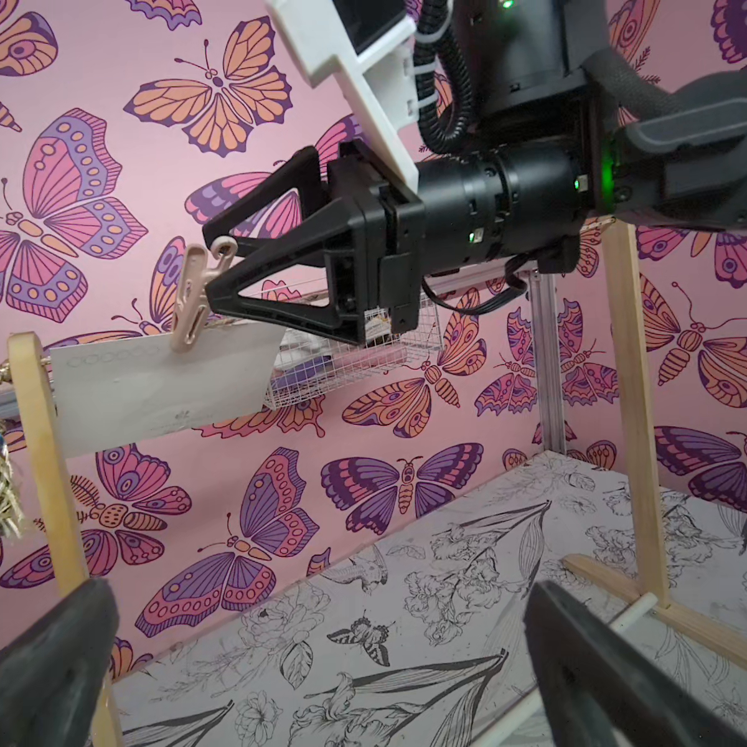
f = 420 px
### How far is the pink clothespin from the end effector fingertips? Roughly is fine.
17 centimeters

